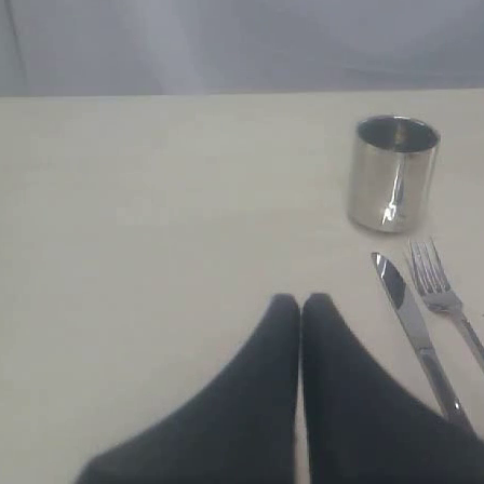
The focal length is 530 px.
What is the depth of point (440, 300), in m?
0.378
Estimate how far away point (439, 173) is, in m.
0.537
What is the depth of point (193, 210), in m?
0.468
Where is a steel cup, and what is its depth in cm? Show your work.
Pixel: (393, 174)
Opposite edges: (384, 233), (400, 117)
Apparent size = sqrt((400 - 384)^2 + (233 - 117)^2) = 117 px
Actual size: about 10.0 cm
Distance = focal length * actual size / apparent size = 530 * 10.0 / 117 = 45.3 cm
